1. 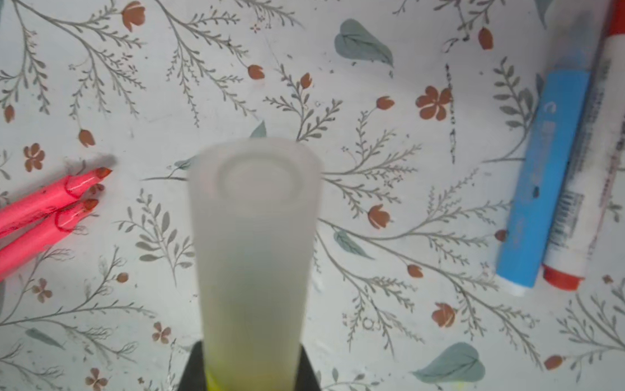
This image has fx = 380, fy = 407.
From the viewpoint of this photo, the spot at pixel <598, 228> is 19.0 centimeters away.
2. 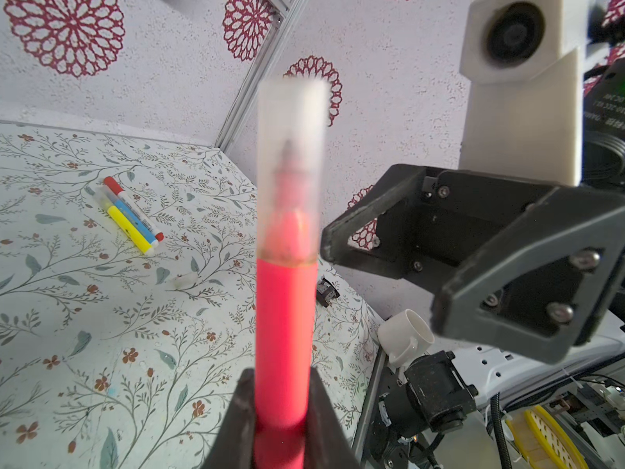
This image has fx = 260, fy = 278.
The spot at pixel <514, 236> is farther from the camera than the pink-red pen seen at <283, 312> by 3.8 centimeters.
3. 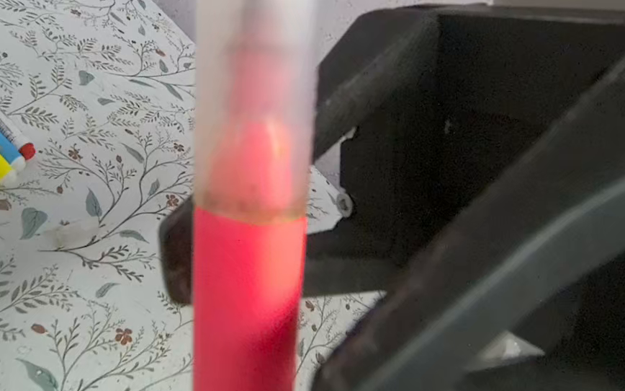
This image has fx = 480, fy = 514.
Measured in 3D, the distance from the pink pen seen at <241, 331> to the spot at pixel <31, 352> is 31.0 centimeters.
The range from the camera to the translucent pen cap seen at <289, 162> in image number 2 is 5.5 centimeters.
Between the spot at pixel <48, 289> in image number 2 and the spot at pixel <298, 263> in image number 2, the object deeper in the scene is the spot at pixel <48, 289> in image number 2.
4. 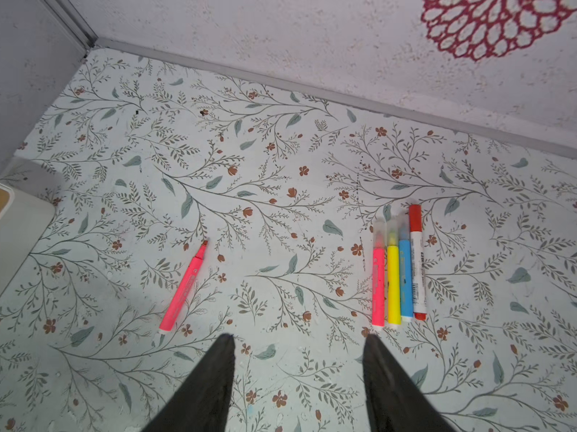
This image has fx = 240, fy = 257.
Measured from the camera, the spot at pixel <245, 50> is 45.0 centimeters away.
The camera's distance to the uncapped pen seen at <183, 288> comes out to 33.7 centimeters.
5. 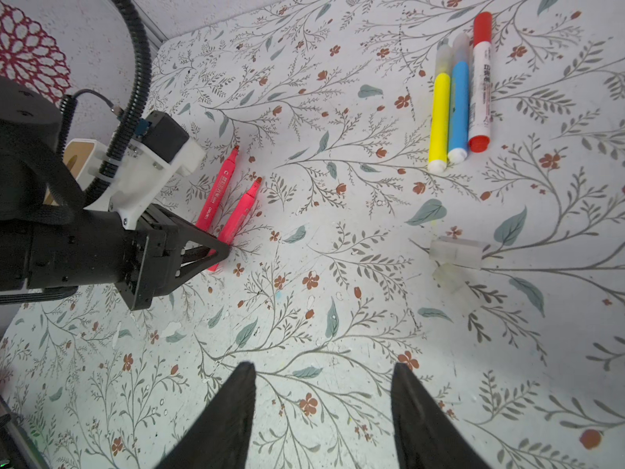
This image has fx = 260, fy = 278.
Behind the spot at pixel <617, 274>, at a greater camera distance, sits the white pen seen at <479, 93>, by 6.1 centimeters.
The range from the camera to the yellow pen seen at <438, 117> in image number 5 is 23.4 centimeters.
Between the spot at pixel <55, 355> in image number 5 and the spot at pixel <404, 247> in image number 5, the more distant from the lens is the spot at pixel <55, 355> in image number 5.
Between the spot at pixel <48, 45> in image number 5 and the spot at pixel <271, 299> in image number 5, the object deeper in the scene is the spot at pixel <48, 45> in image number 5.
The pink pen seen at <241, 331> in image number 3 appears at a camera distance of 6.5 centimeters.
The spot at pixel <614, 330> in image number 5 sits 15.3 centimeters from the camera.
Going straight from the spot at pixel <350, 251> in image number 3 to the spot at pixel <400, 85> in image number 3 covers 3.9 centimeters.
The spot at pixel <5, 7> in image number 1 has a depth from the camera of 19.6 centimeters.
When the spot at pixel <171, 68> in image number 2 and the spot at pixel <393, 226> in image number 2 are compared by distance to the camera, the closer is the spot at pixel <393, 226> in image number 2.
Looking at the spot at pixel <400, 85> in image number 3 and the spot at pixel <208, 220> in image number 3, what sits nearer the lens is the spot at pixel <208, 220> in image number 3.
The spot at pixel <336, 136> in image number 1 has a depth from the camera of 20.1 centimeters.
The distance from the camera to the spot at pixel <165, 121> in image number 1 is 20.3 centimeters.
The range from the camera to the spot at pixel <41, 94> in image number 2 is 42.0 centimeters.
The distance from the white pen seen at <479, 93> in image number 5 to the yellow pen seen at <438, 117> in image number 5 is 3.6 centimeters.
